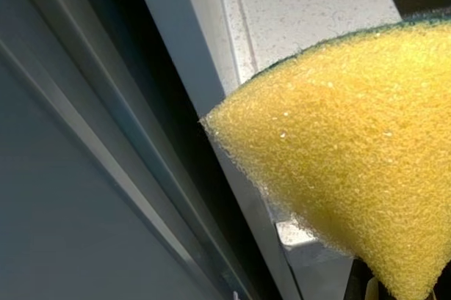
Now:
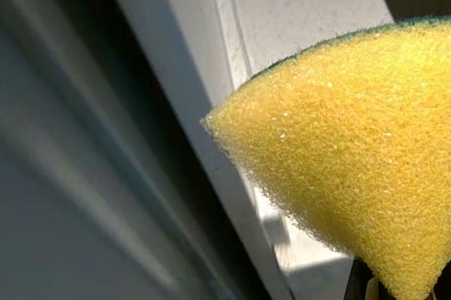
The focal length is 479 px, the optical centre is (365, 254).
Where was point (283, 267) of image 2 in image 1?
[285, 244]
